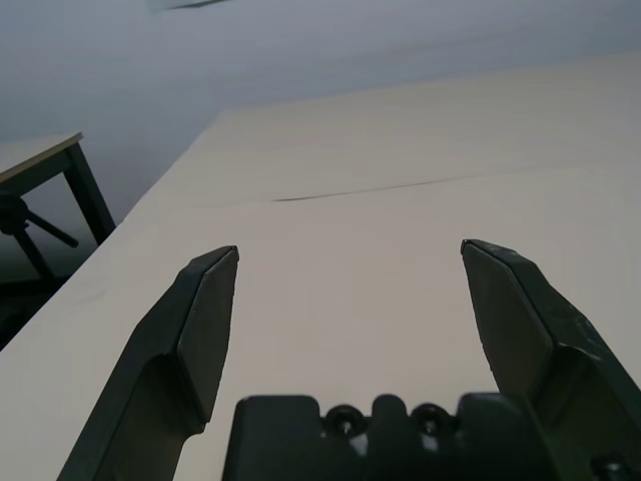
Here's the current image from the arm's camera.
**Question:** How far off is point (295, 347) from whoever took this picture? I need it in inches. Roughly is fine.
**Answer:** 10

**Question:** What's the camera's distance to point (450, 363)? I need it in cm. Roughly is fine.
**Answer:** 22

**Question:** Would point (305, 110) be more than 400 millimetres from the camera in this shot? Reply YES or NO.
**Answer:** YES

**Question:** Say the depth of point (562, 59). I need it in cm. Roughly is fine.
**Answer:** 87

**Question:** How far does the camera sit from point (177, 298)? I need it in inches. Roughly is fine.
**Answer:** 4

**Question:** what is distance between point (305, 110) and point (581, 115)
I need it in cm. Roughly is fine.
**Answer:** 50

